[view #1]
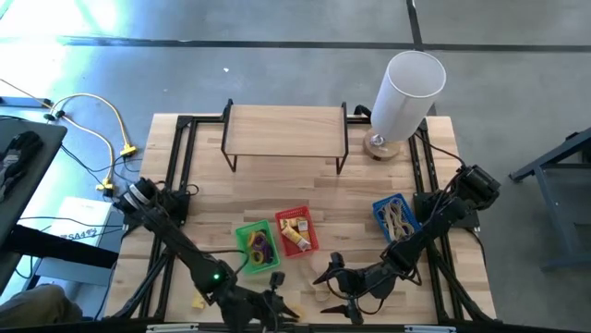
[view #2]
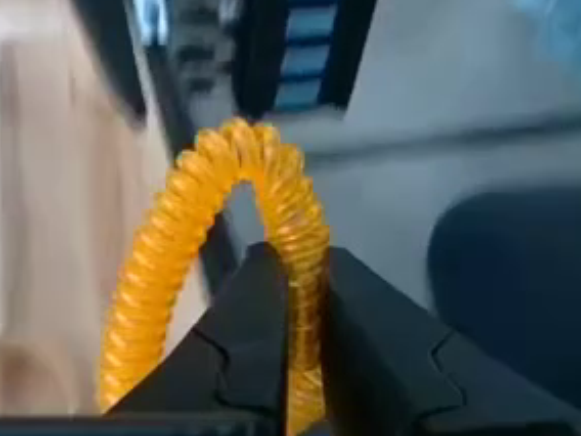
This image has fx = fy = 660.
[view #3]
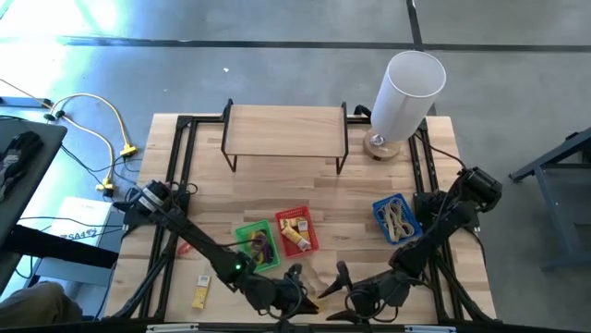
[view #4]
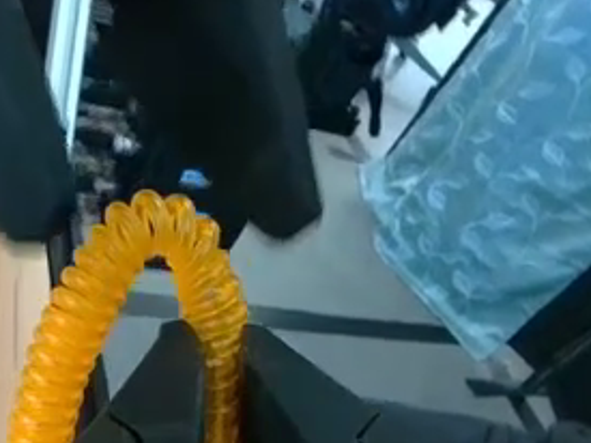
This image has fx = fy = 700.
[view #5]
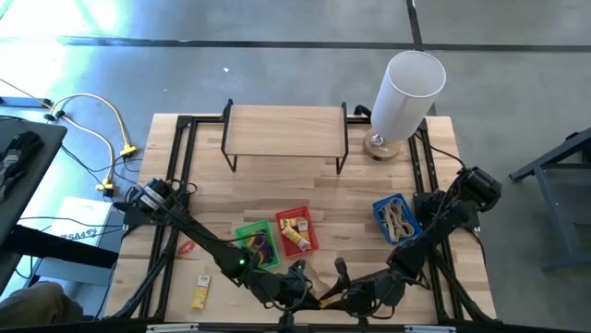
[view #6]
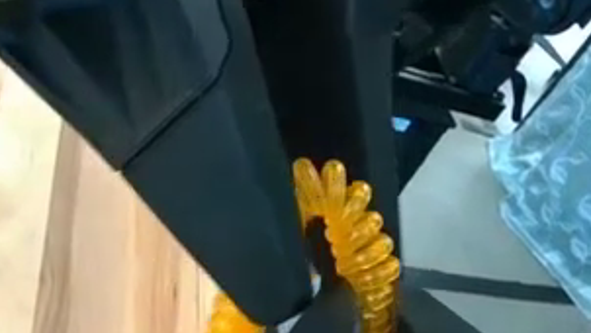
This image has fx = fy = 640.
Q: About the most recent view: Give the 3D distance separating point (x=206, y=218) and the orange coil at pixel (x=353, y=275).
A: 0.026 m
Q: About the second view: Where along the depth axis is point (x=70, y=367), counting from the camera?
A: 0.288 m
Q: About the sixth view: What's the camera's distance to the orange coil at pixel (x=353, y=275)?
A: 0.104 m
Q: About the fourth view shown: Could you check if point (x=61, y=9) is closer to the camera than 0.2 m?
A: no
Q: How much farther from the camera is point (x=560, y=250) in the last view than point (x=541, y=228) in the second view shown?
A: 1.272 m
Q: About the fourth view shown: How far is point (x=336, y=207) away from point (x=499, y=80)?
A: 0.603 m
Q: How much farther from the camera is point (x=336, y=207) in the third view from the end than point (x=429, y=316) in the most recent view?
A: 2.216 m
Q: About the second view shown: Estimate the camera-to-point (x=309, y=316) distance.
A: 0.092 m
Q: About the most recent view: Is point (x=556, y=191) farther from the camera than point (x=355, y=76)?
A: yes
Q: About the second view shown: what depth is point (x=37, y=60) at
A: 0.422 m
